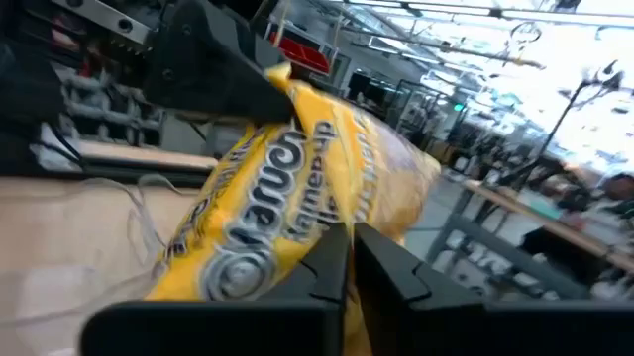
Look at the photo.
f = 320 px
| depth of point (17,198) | 44.1 centimeters |
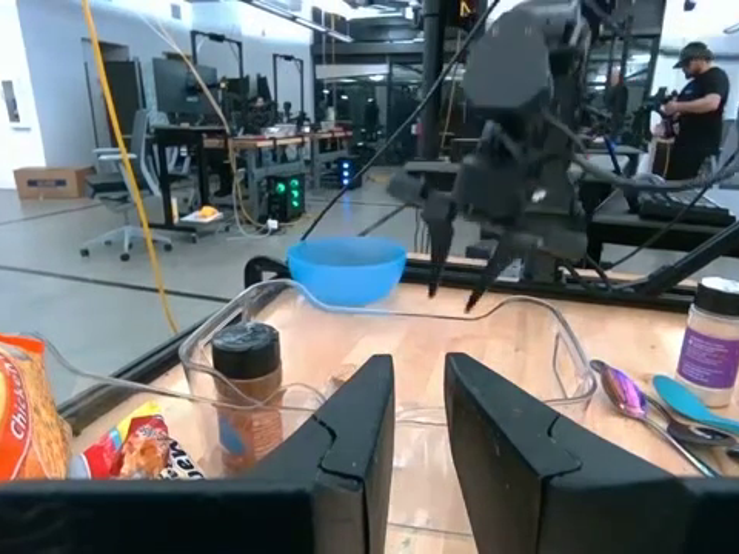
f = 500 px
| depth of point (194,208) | 428.2 centimeters |
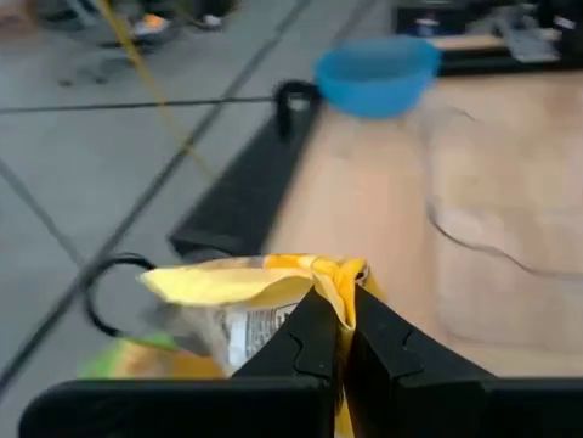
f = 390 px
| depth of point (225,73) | 309.4 centimeters |
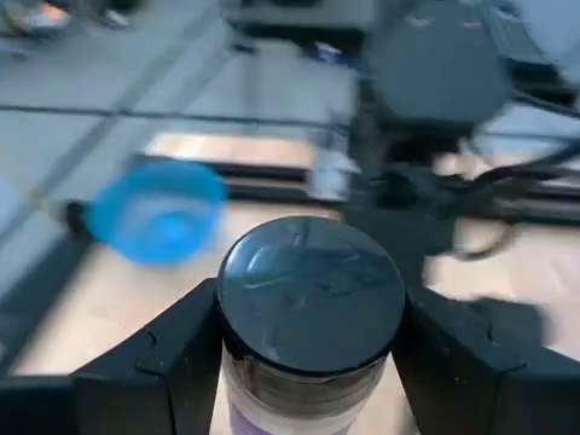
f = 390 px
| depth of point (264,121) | 228.1 centimeters |
